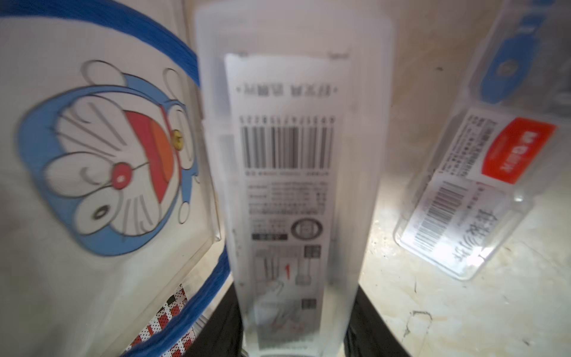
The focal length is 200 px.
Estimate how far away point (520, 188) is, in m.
0.086
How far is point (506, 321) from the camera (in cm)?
10.8
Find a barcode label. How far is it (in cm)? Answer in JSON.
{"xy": [451, 194], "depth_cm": 10.2}
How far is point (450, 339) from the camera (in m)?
0.130
